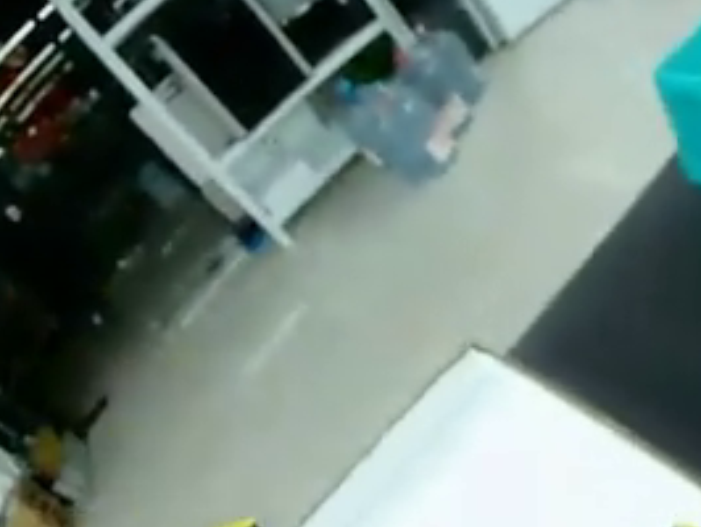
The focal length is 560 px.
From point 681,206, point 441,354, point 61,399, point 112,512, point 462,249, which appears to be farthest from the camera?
point 61,399

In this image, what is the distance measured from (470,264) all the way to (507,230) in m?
0.181

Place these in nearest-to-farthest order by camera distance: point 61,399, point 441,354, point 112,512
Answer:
point 441,354 < point 112,512 < point 61,399

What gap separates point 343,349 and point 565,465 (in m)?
1.635

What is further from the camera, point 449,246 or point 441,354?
point 449,246

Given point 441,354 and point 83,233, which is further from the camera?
point 83,233

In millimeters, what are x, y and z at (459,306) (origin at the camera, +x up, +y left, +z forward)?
(-143, -360, 1813)

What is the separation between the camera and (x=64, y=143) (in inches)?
154.57

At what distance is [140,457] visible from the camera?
2542mm

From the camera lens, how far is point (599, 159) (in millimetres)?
1861

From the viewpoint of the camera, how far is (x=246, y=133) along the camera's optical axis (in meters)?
2.624

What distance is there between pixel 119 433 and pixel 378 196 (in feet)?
6.280

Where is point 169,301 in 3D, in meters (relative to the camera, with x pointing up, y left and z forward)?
(-0.223, 1.185, 3.499)

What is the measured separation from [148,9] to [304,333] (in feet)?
5.238

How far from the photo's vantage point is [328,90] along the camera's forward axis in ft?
9.480

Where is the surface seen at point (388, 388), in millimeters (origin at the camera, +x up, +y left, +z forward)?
(-405, -119, 1773)

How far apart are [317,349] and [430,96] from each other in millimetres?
1229

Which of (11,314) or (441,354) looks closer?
(441,354)

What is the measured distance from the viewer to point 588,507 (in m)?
0.397

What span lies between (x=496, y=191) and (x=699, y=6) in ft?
4.915

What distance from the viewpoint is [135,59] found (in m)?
2.382

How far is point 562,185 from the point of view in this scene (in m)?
1.894

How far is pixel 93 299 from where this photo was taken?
440.4cm
